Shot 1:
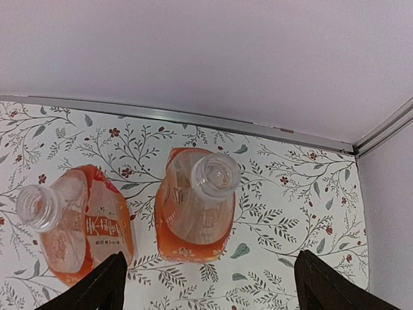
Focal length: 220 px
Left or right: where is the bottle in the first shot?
left
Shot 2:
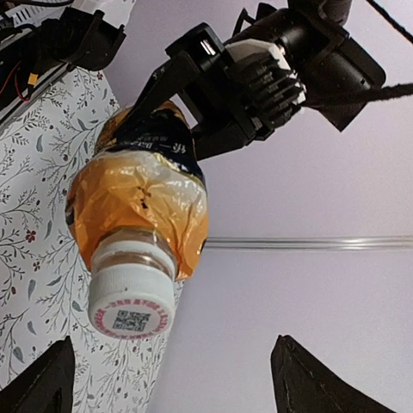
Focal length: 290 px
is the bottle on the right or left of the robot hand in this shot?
left
